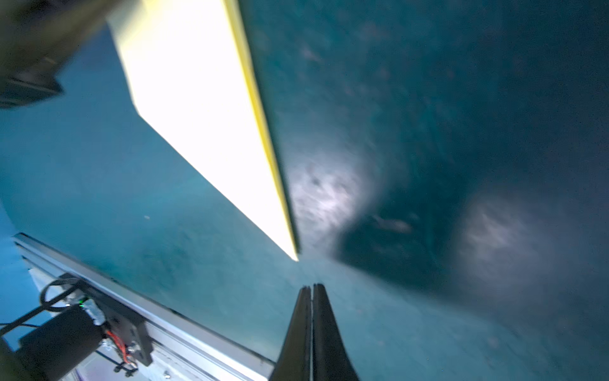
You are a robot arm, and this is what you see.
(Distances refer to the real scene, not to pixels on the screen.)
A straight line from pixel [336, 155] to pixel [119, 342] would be 369 millimetres long.
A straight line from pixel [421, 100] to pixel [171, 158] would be 151 millimetres long.
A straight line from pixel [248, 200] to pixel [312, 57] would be 79 millimetres long.
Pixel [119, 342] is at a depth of 271 millimetres.
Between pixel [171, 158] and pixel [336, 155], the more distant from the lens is pixel [171, 158].
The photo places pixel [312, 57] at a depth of 90 millimetres.
